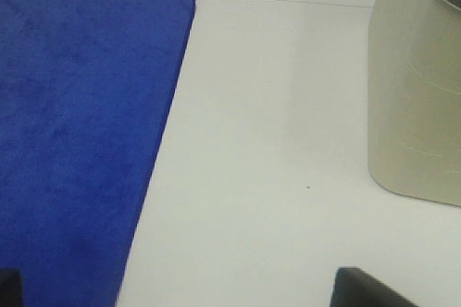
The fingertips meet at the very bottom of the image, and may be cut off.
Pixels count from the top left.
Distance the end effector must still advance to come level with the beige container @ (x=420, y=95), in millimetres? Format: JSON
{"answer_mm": 264}
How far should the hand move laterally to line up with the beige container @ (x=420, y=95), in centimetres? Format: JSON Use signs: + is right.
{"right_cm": 19.9}
